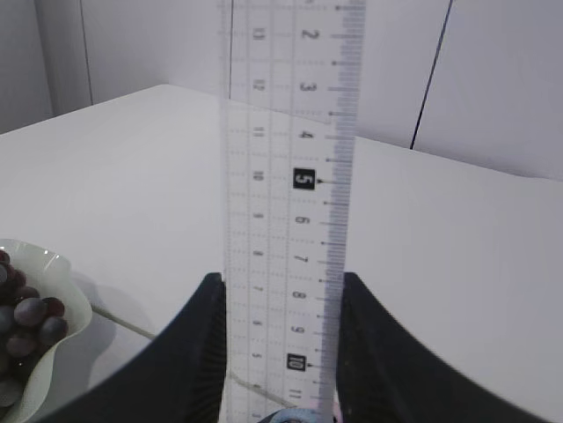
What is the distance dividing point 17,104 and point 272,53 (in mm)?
1180

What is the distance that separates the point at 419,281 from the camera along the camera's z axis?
45.5cm

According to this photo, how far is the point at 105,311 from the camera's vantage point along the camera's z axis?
0.38 metres

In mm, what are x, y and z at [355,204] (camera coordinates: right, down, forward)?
(99, 14, 585)

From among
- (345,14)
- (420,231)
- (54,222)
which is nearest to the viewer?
(345,14)

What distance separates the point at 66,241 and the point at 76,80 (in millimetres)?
786

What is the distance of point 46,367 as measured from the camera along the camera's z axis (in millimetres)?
267

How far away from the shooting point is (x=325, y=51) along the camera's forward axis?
0.307 feet

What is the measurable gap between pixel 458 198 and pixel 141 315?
1.513 feet

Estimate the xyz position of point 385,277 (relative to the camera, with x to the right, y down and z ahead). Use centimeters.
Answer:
(10.8, 8.7, 45.6)

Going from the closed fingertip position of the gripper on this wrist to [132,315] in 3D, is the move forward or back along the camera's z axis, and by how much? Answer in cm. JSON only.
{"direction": "forward", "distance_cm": 26.1}

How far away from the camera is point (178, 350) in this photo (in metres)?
0.08

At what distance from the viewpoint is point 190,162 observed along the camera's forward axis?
0.66 m

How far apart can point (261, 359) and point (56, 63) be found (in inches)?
47.51

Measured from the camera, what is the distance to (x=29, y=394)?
0.27m

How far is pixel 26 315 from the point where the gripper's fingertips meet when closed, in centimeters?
23.0

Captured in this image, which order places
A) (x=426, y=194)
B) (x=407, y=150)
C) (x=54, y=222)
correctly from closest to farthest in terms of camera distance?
(x=54, y=222) < (x=426, y=194) < (x=407, y=150)

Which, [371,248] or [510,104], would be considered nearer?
[371,248]

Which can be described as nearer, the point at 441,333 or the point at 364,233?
the point at 441,333

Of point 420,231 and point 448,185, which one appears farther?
point 448,185

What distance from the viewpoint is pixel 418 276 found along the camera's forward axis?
0.46 meters

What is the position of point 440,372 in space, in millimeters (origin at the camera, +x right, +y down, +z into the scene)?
(26, 29, 72)

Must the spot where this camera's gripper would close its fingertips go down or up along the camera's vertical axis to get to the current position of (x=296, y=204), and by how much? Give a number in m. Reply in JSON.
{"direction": "up", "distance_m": 0.023}

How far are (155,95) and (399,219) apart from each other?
1.974 feet

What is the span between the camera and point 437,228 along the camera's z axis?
0.55 m

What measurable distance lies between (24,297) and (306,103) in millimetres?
285

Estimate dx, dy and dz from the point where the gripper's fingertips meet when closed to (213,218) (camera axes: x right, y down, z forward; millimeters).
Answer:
(-84, 4, 403)
